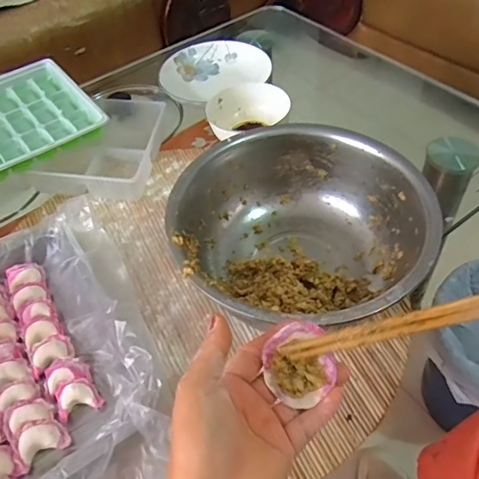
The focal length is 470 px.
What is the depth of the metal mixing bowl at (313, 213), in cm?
54.7
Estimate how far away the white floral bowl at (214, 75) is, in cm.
87.6
